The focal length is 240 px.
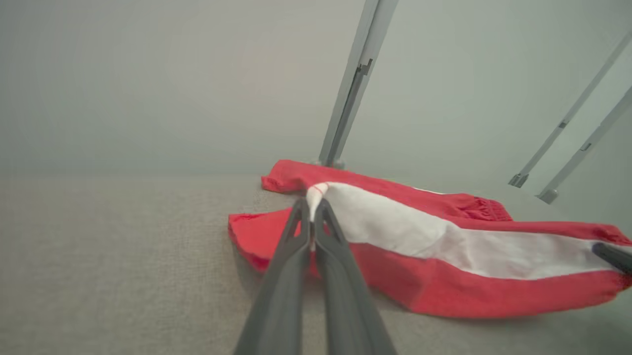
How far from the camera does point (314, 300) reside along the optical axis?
0.17 meters

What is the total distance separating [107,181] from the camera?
233 mm

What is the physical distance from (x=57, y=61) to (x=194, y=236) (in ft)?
1.32

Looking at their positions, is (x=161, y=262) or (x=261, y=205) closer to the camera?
(x=161, y=262)

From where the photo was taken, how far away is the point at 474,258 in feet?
0.66

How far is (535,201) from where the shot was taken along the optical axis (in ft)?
1.63

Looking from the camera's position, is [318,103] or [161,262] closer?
[161,262]

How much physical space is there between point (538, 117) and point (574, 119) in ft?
0.75

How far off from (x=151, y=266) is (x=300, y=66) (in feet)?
1.47

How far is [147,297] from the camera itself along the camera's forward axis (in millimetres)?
146

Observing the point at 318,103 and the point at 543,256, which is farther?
the point at 318,103

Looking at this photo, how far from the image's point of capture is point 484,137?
84.8 cm

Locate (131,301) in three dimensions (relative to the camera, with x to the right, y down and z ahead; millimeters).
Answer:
(-111, 68, 142)

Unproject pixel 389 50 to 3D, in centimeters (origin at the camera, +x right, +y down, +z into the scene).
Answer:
(16.5, -31.2, 54.2)

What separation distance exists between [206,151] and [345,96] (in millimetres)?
338

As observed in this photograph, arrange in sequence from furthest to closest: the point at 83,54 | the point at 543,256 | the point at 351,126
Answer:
the point at 351,126 > the point at 83,54 > the point at 543,256

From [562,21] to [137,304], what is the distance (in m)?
1.11

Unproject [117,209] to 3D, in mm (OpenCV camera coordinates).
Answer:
(-170, 18, 202)

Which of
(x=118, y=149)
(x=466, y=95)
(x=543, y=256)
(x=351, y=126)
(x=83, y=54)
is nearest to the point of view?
(x=543, y=256)

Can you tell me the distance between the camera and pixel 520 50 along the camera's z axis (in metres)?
0.67

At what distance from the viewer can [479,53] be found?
0.62 metres

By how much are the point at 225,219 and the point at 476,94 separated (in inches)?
31.69

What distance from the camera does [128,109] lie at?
418 millimetres
